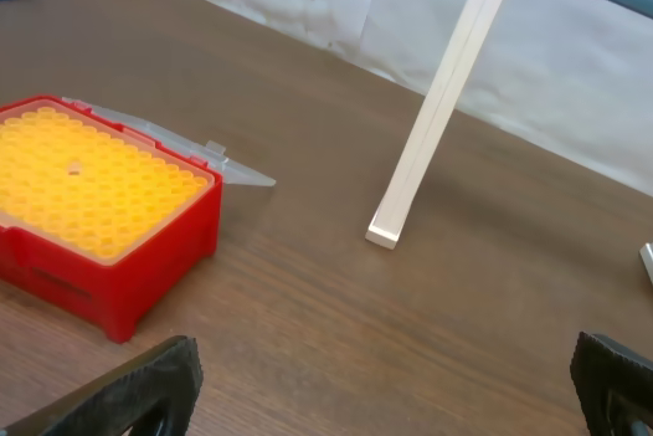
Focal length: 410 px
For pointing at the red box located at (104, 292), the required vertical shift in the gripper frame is down.
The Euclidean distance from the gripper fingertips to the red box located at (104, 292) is 156 mm.
